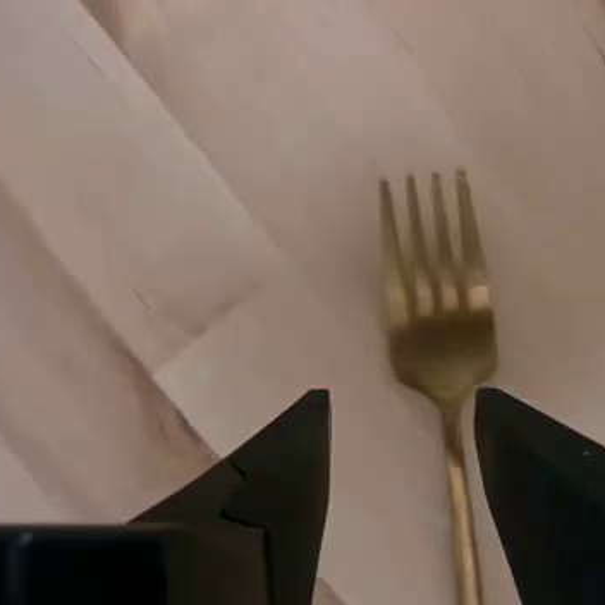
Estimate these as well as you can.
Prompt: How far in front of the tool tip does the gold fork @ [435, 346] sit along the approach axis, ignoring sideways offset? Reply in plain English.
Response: To be level with the gold fork @ [435, 346], the gripper must still advance 19 millimeters.

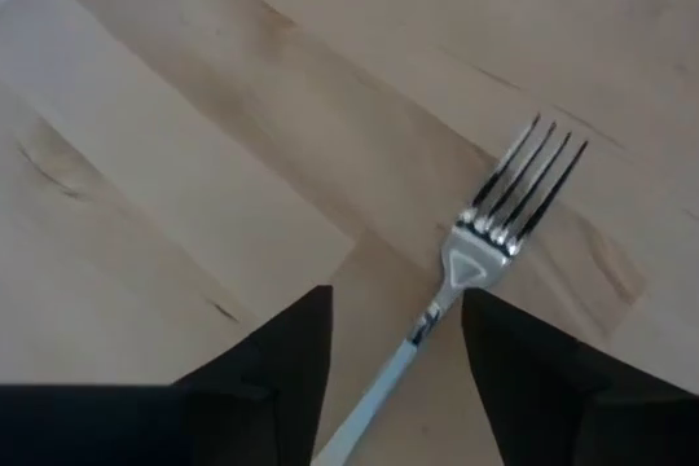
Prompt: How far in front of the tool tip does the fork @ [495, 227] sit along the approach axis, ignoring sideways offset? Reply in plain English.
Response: To be level with the fork @ [495, 227], the gripper must still advance 30 millimeters.

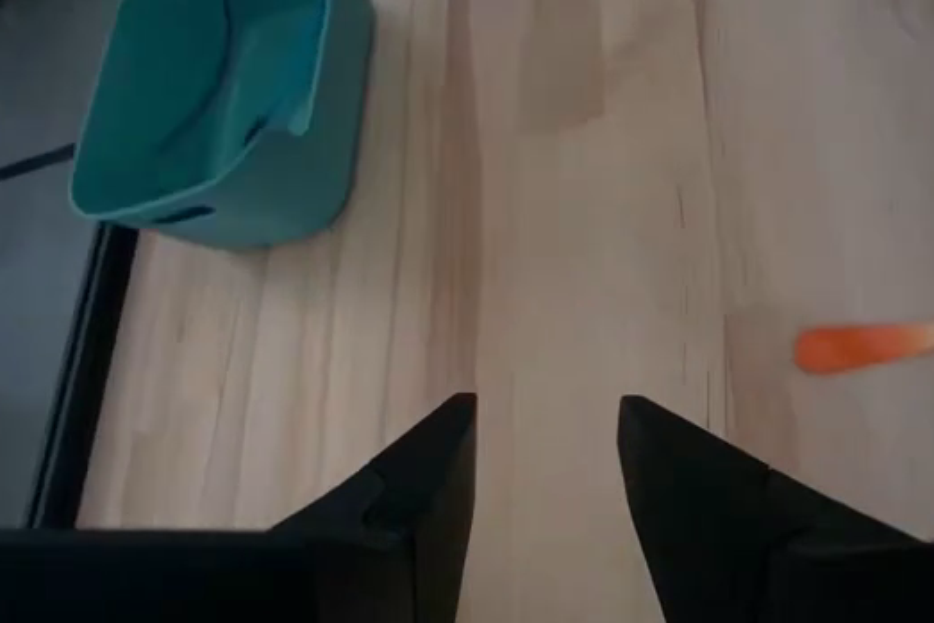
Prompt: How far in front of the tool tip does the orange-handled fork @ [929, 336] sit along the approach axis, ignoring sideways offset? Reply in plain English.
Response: To be level with the orange-handled fork @ [929, 336], the gripper must still advance 91 millimeters.

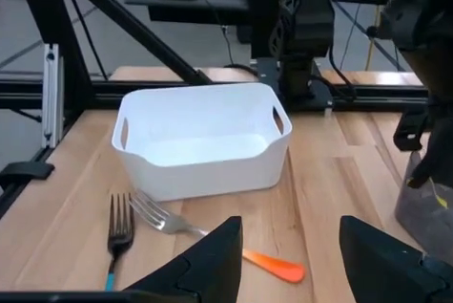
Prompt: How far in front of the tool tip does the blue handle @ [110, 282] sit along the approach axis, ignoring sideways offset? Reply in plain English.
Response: To be level with the blue handle @ [110, 282], the gripper must still advance 132 millimeters.

